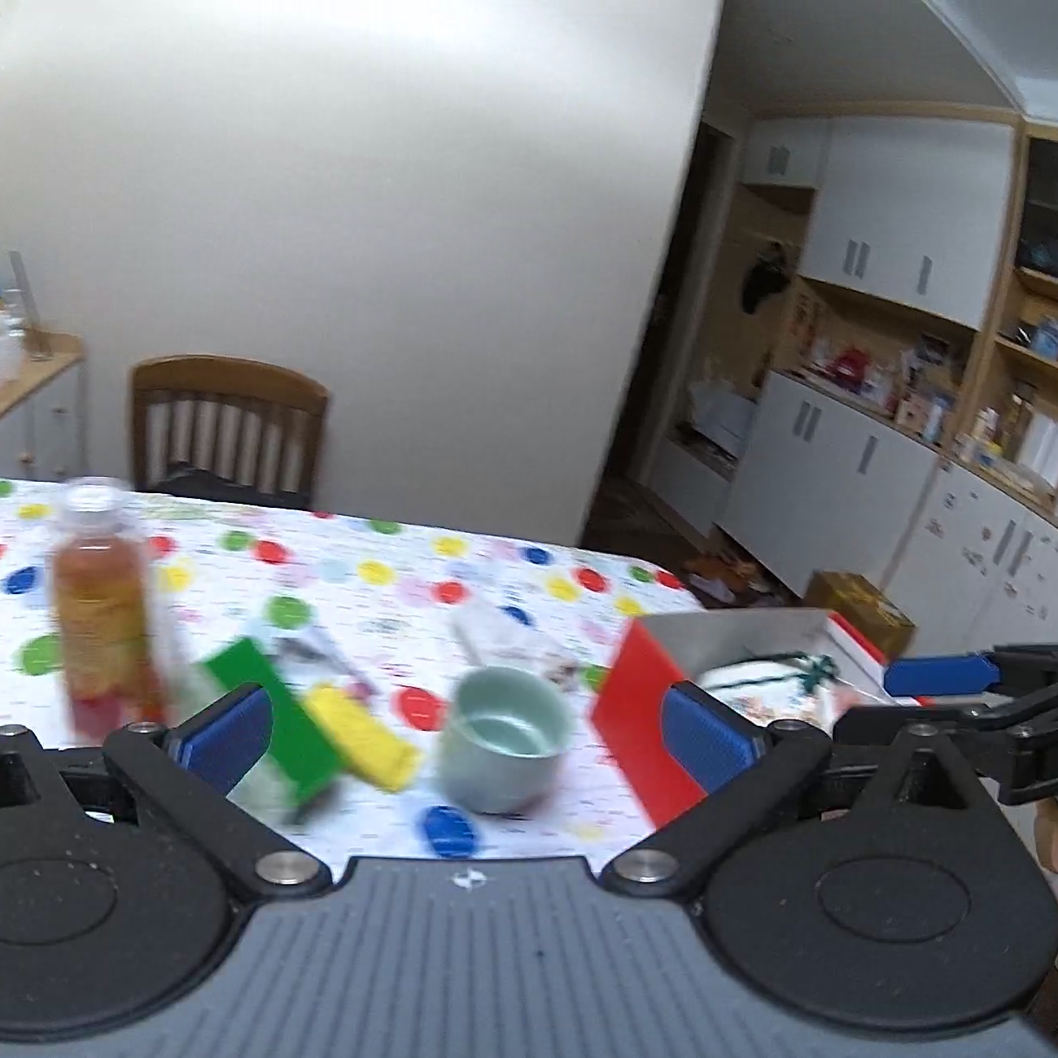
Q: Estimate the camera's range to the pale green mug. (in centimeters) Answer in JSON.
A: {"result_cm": 43.3}
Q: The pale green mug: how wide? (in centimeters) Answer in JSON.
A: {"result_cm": 7.6}
